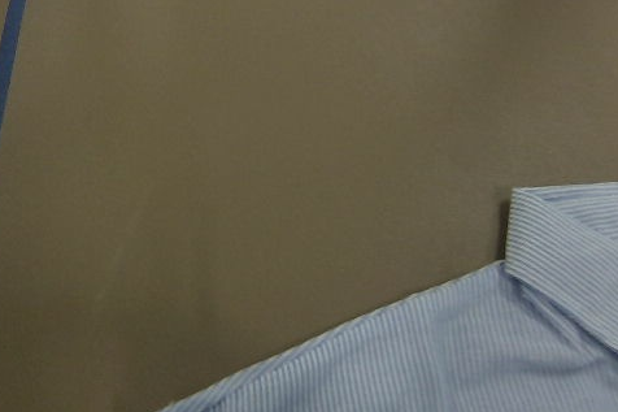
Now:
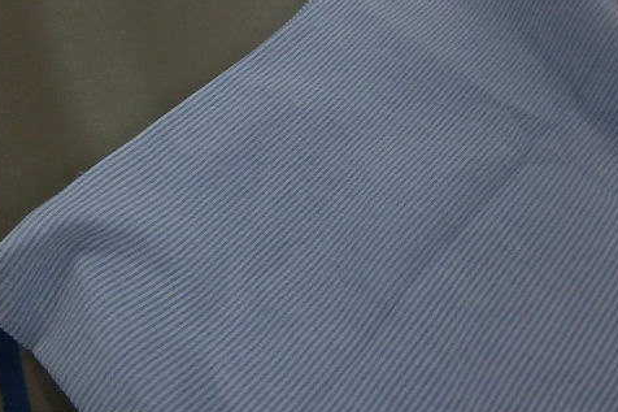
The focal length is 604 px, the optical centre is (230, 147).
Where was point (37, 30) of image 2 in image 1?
out of view
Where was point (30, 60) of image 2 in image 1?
out of view
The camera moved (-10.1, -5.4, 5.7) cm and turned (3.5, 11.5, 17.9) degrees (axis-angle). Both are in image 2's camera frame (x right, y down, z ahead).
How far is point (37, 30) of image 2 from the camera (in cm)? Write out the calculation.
In image 1: out of view, so can't triangulate
Estimated depth ≈ 33.5 cm
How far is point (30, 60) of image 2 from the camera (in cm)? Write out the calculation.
In image 1: out of view, so can't triangulate
Estimated depth ≈ 32.5 cm
